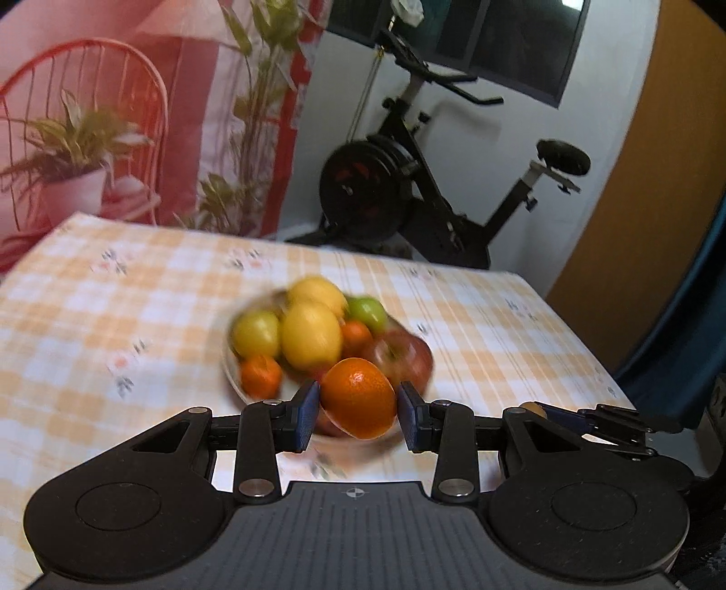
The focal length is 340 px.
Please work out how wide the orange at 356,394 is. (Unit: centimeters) 3.8
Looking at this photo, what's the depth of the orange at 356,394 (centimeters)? 14.2
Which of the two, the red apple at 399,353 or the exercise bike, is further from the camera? exercise bike
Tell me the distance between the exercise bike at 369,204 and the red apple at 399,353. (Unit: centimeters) 121.4
